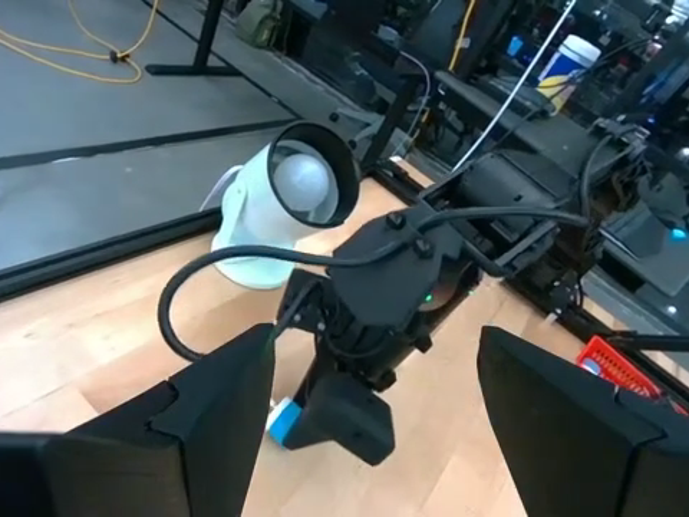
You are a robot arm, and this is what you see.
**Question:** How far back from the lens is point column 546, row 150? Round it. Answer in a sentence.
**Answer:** Measured from the camera, point column 546, row 150 is 1.2 m away.

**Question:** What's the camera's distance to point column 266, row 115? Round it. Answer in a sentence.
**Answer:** Seen from the camera, point column 266, row 115 lies at a depth of 3.1 m.

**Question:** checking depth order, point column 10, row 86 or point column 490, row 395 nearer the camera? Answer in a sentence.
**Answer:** Comparing point column 10, row 86 and point column 490, row 395, the smaller distance from the camera belongs to point column 490, row 395.

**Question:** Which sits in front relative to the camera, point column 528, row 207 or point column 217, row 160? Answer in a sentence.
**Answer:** For point column 528, row 207 versus point column 217, row 160, closer to the camera is point column 528, row 207.

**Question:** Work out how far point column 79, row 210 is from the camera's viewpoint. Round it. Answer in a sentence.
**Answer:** The camera is separated from point column 79, row 210 by 1.7 m.

